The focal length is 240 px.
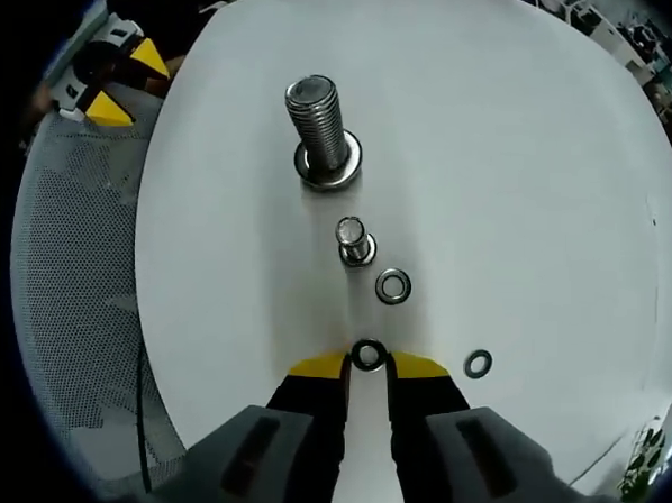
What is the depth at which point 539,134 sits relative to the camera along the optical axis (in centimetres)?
12.0

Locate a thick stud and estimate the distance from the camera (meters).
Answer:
(316, 122), 0.076 meters

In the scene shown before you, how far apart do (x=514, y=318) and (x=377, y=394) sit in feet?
0.315

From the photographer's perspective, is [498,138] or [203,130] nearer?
[498,138]

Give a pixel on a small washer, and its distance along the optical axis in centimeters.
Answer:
(369,355), 12.1 centimeters

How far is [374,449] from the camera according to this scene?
11.3 centimetres

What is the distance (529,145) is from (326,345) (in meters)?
0.201

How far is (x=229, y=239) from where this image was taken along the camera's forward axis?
0.456 ft

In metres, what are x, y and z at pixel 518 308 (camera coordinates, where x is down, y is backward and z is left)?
(0.036, -0.112, -0.112)

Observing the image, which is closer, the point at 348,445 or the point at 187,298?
the point at 348,445

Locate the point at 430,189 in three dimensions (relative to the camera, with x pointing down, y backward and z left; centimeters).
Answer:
(-3.6, -12.6, -5.5)

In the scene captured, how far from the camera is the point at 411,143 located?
13.1cm

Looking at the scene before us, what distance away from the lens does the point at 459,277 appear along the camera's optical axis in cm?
11.9

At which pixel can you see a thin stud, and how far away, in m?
(352, 239), 0.068 m

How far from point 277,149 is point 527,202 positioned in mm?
171

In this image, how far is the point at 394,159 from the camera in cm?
13.1

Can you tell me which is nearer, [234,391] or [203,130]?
[234,391]

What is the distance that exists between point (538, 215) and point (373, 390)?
0.514ft

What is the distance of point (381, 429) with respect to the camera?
11.5cm

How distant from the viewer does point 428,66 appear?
137 mm
